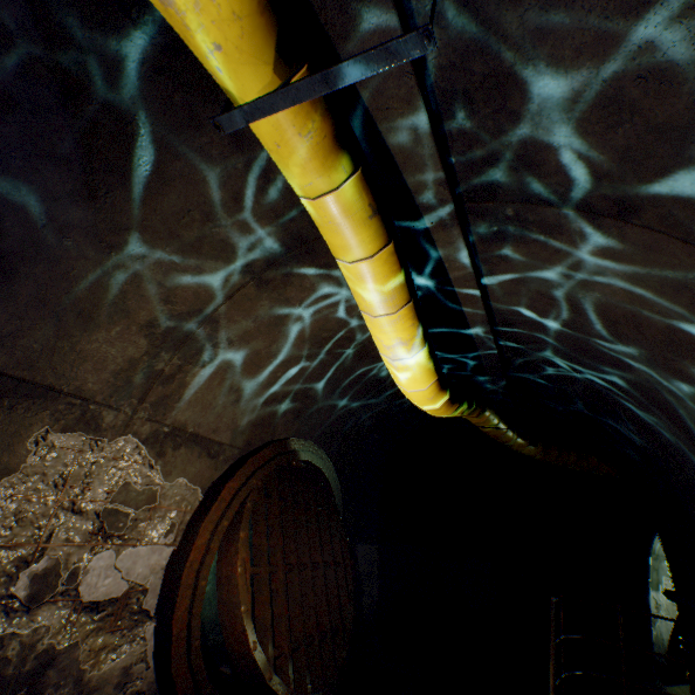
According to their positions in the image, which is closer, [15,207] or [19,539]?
[15,207]

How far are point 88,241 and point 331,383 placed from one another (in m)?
3.04

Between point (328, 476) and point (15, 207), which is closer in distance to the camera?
point (15, 207)

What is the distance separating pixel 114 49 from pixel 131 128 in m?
0.36

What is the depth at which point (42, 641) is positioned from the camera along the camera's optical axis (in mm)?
2633

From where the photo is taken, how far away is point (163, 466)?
3.44 m

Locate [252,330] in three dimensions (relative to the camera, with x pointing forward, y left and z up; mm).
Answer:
(3613, 923, 163)

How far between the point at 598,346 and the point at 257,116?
10.2 ft

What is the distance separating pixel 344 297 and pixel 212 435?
197 cm

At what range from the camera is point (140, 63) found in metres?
1.94

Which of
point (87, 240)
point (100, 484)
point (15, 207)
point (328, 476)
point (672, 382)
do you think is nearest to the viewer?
point (15, 207)

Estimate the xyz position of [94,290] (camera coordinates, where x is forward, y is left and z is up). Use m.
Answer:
(2.62, 1.78, 0.40)

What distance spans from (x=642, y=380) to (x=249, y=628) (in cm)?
400

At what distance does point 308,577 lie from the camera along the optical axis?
4.52 meters

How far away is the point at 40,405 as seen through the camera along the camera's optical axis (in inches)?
102

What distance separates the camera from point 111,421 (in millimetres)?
3005

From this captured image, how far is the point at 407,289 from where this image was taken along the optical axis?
100 inches

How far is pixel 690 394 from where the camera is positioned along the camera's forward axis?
8.60 feet

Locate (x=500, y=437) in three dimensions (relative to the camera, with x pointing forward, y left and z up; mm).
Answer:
(6326, -2576, -1514)

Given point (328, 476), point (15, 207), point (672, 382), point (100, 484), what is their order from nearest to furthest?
point (15, 207) < point (672, 382) < point (100, 484) < point (328, 476)

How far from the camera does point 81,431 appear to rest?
283cm

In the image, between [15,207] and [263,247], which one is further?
[263,247]

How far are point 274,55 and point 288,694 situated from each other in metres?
4.77
